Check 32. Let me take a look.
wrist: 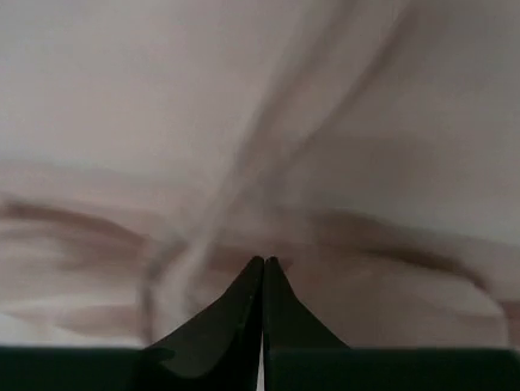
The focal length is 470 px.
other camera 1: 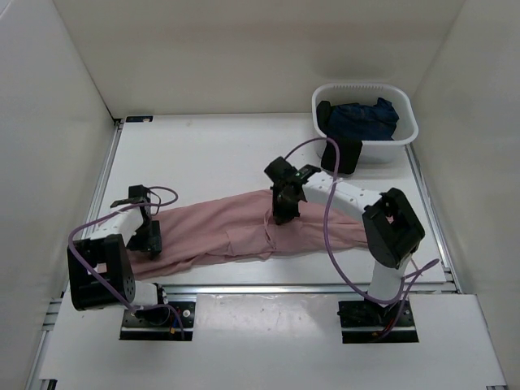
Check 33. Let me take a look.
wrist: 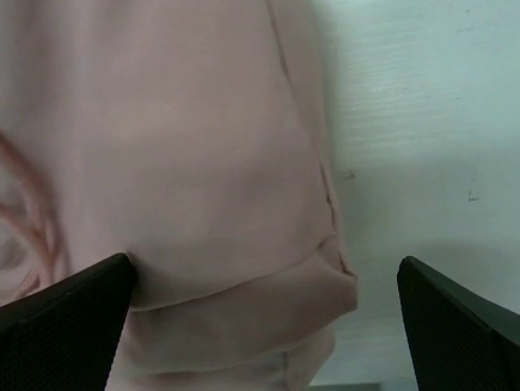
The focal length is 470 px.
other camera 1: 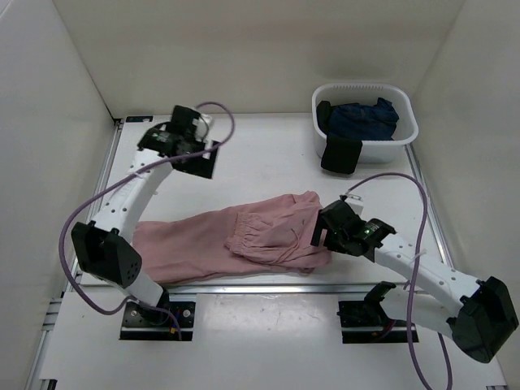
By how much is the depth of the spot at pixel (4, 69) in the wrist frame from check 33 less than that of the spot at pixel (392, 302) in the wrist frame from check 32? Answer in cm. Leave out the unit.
3.0
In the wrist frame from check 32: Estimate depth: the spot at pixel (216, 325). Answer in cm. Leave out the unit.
9.0
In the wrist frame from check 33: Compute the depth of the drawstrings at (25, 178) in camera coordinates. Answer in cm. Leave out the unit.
17.4
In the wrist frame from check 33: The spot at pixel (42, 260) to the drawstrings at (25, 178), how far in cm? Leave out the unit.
3.1
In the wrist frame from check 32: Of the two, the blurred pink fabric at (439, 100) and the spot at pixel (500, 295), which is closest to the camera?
blurred pink fabric at (439, 100)
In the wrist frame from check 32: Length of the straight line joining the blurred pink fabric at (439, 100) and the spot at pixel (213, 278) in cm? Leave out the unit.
12.9
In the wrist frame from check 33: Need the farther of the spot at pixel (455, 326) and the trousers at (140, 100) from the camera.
trousers at (140, 100)
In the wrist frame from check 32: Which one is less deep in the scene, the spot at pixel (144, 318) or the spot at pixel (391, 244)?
spot at pixel (391, 244)
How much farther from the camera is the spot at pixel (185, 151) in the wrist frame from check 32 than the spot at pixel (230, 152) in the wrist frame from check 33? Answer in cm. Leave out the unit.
6.8
